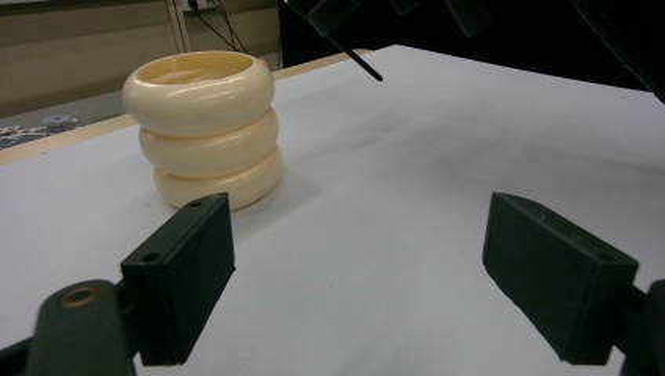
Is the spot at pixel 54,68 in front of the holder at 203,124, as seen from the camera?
No.
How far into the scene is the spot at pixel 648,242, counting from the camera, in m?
About 0.237 metres.
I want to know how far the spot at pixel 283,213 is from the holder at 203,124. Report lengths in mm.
About 88 millimetres.
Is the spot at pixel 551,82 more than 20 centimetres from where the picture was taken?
Yes.
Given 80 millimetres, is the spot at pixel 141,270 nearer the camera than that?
Yes.
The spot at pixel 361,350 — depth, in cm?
About 17.3 centimetres.
